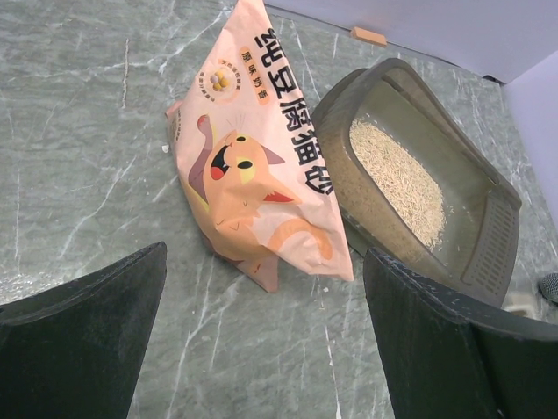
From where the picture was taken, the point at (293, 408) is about 36.0 centimetres away.
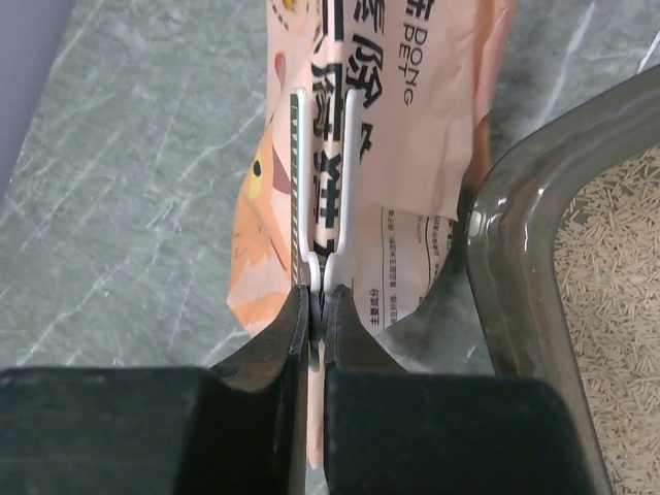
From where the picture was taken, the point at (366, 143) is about 16.4 centimetres away.
